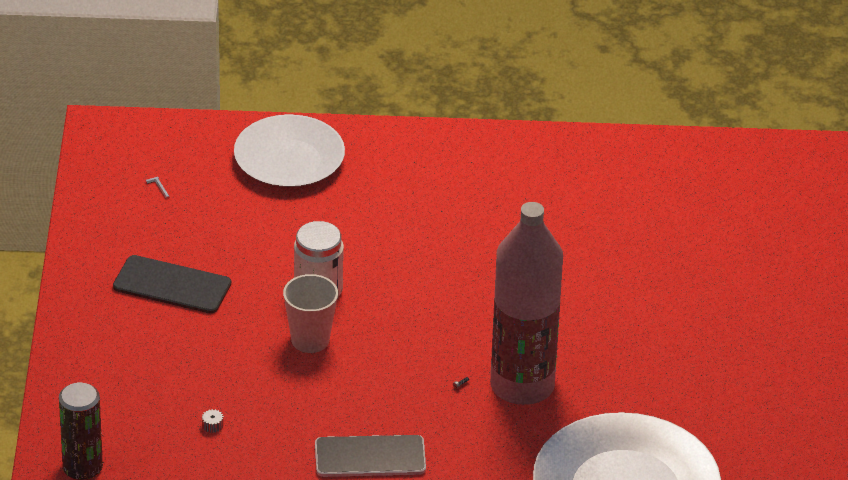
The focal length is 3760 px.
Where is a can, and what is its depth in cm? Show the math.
Pixel: (80, 431)
Edges: (61, 432), (100, 430)
Size in pixels = sqrt((100 - 61)^2 + (432 - 430)^2) = 39 px
Actual size: about 5.0 cm
Distance = focal length * actual size / size in pixels = 3760 * 5.0 / 39 = 482.1 cm
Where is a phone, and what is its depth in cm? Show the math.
Pixel: (370, 455)
Edges: (316, 457), (424, 454)
Size in pixels = sqrt((424 - 316)^2 + (457 - 454)^2) = 108 px
Actual size: about 14.3 cm
Distance = focal length * actual size / size in pixels = 3760 * 14.3 / 108 = 497.9 cm
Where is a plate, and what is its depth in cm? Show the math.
Pixel: (289, 150)
Edges: (234, 150), (344, 150)
Size in pixels = 344 - 234 = 110 px
Actual size: about 15.9 cm
Distance = focal length * actual size / size in pixels = 3760 * 15.9 / 110 = 543.5 cm
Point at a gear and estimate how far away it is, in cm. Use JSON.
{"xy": [212, 421], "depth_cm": 500.3}
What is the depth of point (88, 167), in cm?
541.1
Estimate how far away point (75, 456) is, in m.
4.905
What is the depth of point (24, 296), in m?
6.484
